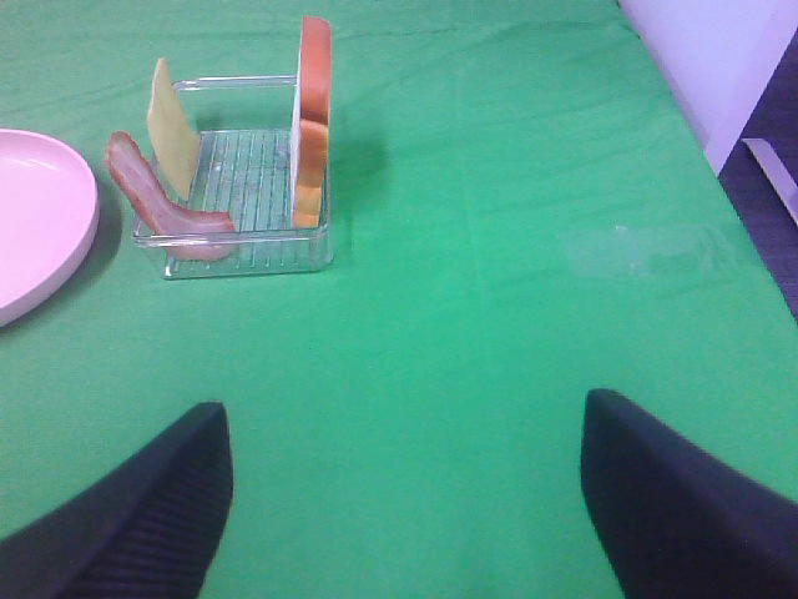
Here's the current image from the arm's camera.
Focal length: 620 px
Along the image's horizontal axis, which side of the jaws does the cheese slice seen at column 172, row 137 fall on? left
Is 0.84 metres of forward travel enough to carry the fingertips beyond the point where they line up with the bacon strip seen at column 165, row 217? yes
Which way must the bacon strip seen at column 165, row 217 move to be centred horizontally in the photo, right or left? right
Does the gripper undershoot the cheese slice seen at column 172, row 137 with its fingertips when it advances 0.88 metres in its pointing direction? no
